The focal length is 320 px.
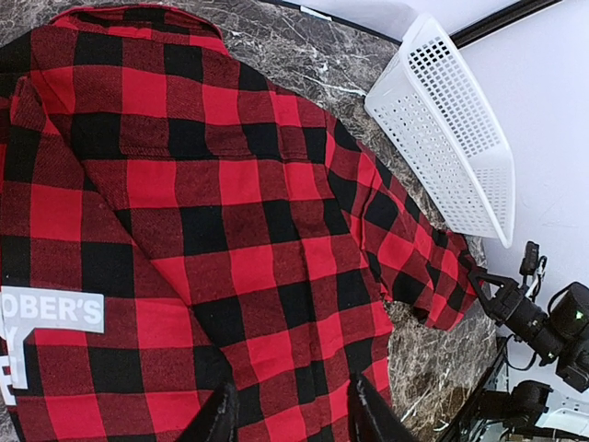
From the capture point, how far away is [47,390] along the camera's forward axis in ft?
0.49

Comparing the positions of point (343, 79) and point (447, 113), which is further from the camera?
point (447, 113)

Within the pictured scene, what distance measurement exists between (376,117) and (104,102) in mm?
339

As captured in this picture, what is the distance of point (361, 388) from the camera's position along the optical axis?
3.13 inches

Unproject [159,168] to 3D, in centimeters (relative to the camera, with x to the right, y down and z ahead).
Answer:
(-9.8, -4.1, 22.8)

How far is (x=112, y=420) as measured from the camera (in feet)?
0.57

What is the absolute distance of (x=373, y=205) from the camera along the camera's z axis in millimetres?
357

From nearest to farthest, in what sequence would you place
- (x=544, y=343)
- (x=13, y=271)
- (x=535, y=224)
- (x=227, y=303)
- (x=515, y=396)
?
(x=13, y=271) → (x=227, y=303) → (x=544, y=343) → (x=515, y=396) → (x=535, y=224)

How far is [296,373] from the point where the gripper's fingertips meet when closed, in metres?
0.20

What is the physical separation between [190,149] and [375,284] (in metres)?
0.24

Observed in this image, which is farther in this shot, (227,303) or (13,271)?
(227,303)

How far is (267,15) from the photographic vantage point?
342 millimetres

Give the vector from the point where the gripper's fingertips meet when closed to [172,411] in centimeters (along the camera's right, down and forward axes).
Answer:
(-8.7, 8.6, 10.3)

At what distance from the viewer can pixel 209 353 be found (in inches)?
8.26

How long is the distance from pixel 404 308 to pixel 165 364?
1.017 feet

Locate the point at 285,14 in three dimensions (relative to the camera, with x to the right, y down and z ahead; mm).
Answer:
(-1, -278, 361)

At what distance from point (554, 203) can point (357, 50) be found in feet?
1.71

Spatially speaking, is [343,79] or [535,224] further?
[535,224]

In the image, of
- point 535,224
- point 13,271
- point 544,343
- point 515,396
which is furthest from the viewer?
point 535,224

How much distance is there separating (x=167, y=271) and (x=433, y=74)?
543 mm

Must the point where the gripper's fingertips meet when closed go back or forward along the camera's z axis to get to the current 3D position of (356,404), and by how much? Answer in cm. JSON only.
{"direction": "back", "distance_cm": 1.8}

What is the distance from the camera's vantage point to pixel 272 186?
0.941 feet

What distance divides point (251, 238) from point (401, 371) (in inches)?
10.86

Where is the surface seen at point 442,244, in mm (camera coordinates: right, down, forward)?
(243, 35, 451)

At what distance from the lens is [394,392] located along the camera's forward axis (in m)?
0.35

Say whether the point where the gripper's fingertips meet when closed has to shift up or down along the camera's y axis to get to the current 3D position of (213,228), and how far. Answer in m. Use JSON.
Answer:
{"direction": "up", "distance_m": 0.048}

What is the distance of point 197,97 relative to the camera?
0.840 ft
